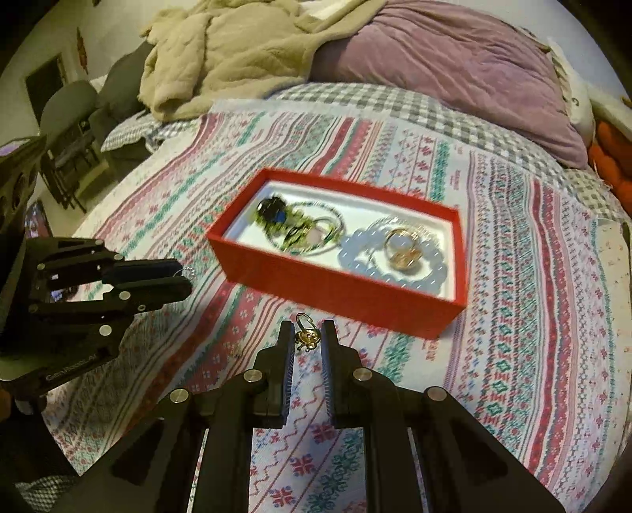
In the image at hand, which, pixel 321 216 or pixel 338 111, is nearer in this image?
pixel 321 216

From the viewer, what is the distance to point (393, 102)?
0.381 metres

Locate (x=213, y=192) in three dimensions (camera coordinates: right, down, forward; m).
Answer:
(-0.132, -0.101, 0.302)

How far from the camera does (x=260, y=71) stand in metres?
0.515

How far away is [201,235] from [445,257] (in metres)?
0.250

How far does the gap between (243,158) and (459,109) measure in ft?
1.820

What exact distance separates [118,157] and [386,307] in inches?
53.31

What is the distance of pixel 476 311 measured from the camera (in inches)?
7.32

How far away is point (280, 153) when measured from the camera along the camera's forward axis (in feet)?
1.128

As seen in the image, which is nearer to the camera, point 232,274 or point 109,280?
point 109,280

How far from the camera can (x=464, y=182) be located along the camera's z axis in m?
0.285

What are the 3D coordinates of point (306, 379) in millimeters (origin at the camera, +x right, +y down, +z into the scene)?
(-3, 86, 173)

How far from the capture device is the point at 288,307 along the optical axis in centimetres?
20.5

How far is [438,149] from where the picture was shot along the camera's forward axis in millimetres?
304

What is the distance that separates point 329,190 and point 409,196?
0.075 meters

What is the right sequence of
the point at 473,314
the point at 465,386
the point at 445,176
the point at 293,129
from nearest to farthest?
the point at 465,386, the point at 473,314, the point at 445,176, the point at 293,129

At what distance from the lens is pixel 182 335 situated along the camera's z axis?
0.187 metres

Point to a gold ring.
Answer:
[403, 249]
